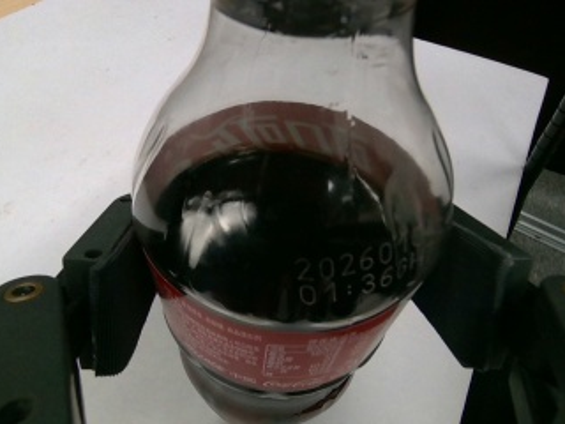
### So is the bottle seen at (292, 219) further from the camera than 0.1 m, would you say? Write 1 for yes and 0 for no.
0

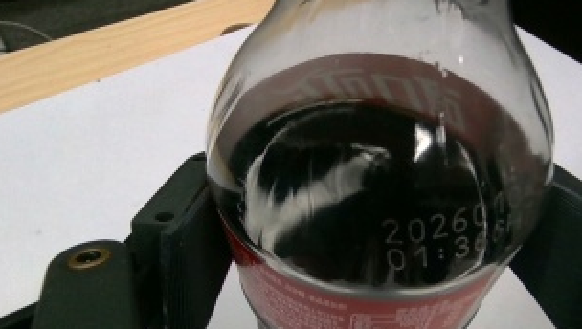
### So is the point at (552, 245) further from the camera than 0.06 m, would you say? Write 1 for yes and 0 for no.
1

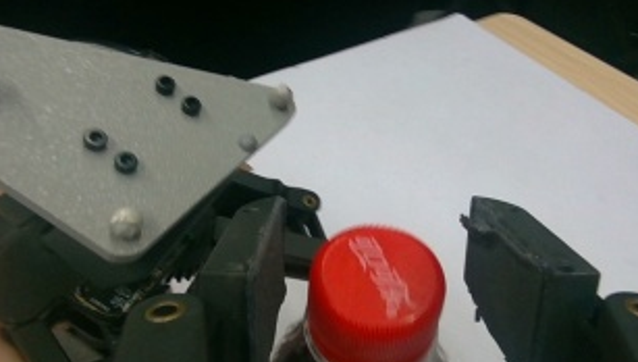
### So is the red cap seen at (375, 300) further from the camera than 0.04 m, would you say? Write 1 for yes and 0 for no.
1

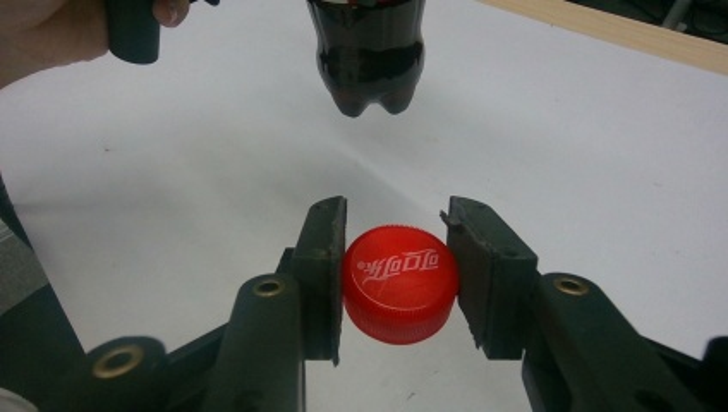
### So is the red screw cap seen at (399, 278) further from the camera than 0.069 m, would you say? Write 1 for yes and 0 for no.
1

